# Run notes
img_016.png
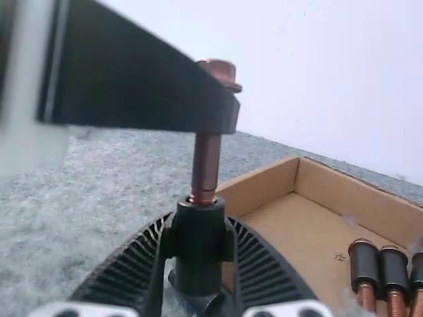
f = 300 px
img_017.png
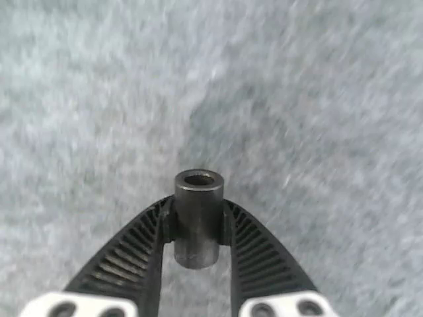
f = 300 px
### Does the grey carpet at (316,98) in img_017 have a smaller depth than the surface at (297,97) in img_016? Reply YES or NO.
YES

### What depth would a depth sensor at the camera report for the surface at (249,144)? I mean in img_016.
432 mm

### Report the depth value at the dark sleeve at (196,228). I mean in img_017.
112 mm

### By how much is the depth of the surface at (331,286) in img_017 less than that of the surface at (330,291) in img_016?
61 mm

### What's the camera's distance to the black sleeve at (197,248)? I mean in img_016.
116 mm

